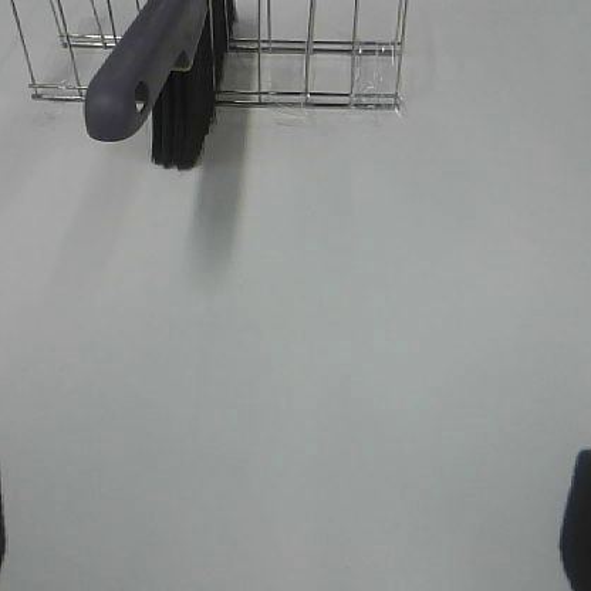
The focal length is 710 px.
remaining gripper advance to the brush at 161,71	30.3 cm
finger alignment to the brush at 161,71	5.9 cm left / 5.8 cm up
